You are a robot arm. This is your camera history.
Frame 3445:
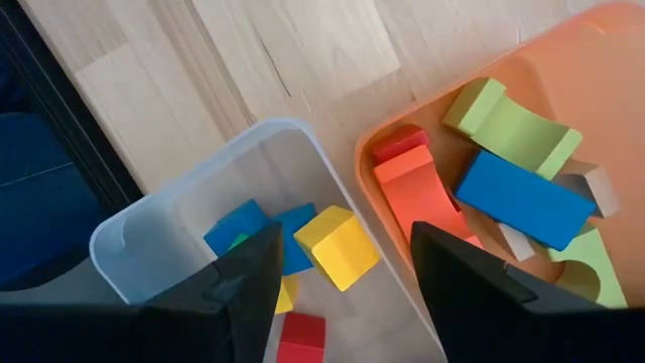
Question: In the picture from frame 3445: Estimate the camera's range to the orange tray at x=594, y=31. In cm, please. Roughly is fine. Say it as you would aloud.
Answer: eighteen centimetres

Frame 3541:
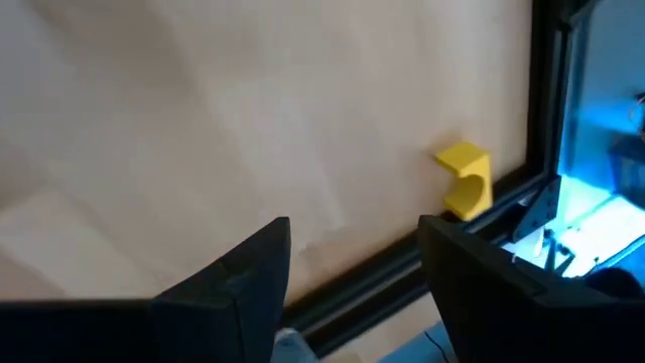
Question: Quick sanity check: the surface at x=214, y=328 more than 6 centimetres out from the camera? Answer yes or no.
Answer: no

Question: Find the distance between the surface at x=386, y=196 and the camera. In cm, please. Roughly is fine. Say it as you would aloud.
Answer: twenty-eight centimetres

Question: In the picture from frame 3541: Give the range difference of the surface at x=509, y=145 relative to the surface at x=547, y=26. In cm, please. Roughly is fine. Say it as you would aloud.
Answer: six centimetres

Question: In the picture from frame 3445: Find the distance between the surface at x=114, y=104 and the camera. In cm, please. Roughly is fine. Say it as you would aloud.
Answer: twenty-one centimetres

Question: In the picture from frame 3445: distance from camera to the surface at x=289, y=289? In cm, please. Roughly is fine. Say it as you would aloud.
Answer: twenty-one centimetres

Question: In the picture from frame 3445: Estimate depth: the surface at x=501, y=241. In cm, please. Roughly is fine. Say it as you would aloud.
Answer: twenty centimetres

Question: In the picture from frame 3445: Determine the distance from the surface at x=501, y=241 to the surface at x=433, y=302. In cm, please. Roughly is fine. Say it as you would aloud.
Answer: thirteen centimetres

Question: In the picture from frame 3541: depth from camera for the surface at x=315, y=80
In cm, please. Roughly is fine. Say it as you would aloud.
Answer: twenty-one centimetres

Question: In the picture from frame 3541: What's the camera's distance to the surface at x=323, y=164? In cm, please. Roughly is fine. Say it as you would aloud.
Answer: twenty-four centimetres

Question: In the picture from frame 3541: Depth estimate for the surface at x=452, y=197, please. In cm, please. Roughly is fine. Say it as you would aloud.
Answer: thirty-one centimetres

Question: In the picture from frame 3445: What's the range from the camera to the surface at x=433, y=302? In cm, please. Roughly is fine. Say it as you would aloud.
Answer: ten centimetres

